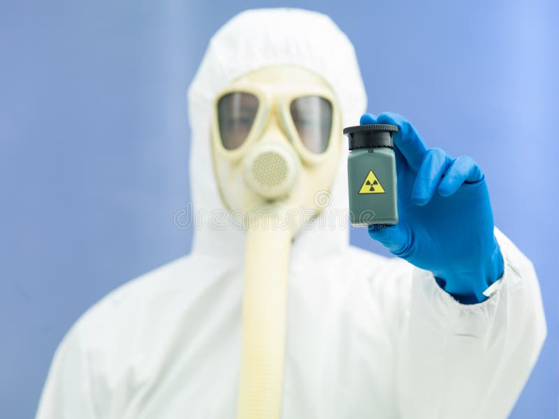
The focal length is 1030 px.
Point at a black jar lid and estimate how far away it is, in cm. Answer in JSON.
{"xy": [370, 135], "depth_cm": 95.3}
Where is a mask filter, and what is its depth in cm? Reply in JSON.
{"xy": [271, 170], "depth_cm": 123.8}
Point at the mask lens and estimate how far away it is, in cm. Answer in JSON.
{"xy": [236, 117], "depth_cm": 130.4}
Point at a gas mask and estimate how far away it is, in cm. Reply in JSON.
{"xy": [276, 142], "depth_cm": 125.9}
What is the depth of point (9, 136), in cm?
159.4
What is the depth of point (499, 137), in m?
1.431
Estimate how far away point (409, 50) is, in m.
1.508
